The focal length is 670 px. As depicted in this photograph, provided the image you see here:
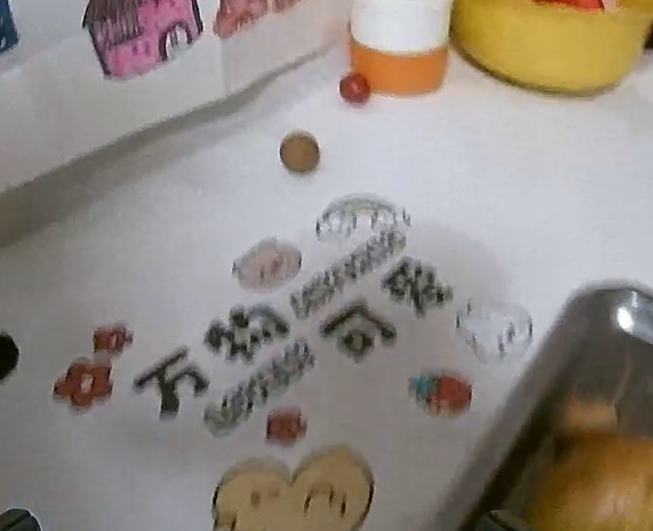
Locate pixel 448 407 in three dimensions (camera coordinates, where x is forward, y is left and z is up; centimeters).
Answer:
(32.0, -6.0, -6.8)

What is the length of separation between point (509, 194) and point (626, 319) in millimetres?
129

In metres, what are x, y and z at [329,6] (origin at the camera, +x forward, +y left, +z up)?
(0.514, -0.006, 0.209)

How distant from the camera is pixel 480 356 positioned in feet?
1.126

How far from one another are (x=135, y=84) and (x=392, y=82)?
209mm

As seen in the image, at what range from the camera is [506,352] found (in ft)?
1.135

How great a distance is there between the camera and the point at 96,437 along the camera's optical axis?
30.4 cm

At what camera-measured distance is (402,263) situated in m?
0.395

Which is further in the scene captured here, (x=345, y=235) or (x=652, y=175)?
(x=652, y=175)

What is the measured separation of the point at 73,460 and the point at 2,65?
0.230 meters

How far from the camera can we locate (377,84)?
20.88 inches

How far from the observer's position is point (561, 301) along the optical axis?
0.374m

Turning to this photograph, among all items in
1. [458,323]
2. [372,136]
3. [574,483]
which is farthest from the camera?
[372,136]

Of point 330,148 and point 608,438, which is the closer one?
point 608,438

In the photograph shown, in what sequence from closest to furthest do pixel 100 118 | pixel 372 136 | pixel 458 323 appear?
pixel 458 323 < pixel 100 118 < pixel 372 136

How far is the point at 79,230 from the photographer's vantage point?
0.415 m

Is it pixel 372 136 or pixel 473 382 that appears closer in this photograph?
pixel 473 382

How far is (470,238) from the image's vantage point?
41.3cm

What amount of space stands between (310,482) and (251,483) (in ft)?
0.088

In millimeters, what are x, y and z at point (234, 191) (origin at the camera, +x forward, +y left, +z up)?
(443, 60, 50)

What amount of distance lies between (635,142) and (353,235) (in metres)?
0.267

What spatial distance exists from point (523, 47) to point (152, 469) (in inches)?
16.64

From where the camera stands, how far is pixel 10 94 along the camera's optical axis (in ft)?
1.178
